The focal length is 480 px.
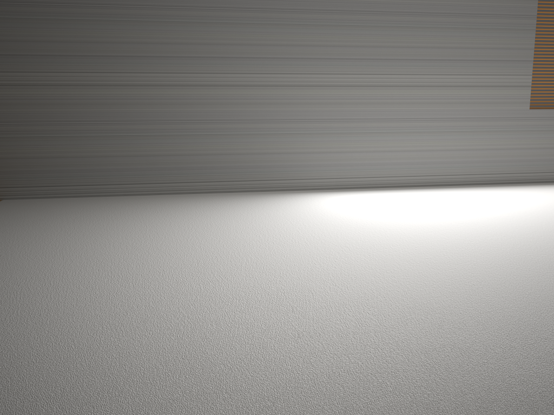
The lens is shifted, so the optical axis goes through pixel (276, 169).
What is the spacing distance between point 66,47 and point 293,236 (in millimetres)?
2280

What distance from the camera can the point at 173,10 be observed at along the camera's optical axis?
12.0ft

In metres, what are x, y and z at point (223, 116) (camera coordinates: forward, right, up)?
(3.82, -0.43, 0.42)

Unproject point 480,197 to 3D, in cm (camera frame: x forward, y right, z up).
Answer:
(373, 159, -22)

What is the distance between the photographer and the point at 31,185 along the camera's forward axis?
145 inches

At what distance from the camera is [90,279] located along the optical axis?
208 cm

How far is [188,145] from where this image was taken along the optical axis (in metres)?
3.81

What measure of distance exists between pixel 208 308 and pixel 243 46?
2470mm

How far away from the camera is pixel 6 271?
7.14 feet

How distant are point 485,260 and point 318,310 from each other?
3.33 feet

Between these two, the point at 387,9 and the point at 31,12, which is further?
the point at 387,9

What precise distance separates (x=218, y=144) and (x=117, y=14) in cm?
123

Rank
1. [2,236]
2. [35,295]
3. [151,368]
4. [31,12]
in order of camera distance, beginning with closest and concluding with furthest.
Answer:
[151,368]
[35,295]
[2,236]
[31,12]

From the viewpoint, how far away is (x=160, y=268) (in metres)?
2.21

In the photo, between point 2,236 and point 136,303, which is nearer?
point 136,303

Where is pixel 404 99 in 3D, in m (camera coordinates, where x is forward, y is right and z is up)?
(4.03, 1.08, 0.59)

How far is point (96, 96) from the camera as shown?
3.66 m

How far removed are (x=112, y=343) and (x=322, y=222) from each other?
1.68 metres

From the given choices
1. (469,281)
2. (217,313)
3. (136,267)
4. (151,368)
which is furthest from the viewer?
(136,267)

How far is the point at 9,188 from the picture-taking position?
3662 millimetres

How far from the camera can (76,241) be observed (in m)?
2.63

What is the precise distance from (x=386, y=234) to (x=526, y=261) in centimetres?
73

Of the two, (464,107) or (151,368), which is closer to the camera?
(151,368)
